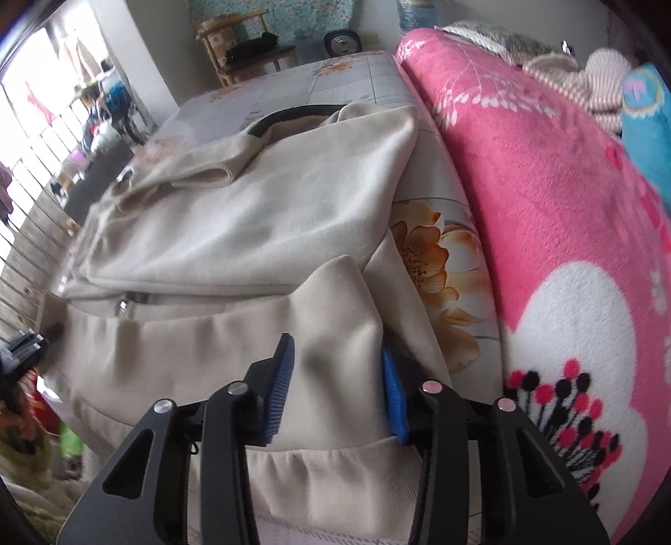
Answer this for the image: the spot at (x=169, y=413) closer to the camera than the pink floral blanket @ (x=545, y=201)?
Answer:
Yes.
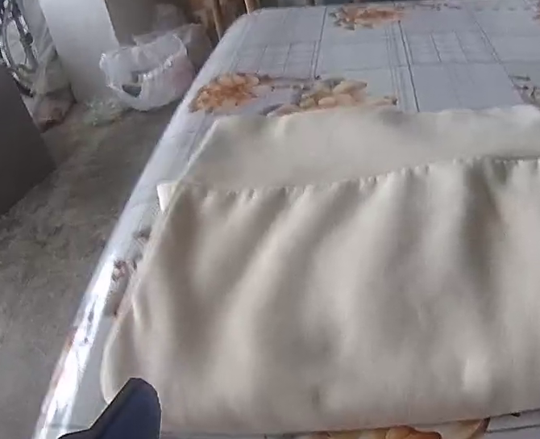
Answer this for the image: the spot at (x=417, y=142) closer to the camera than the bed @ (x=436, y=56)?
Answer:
Yes.
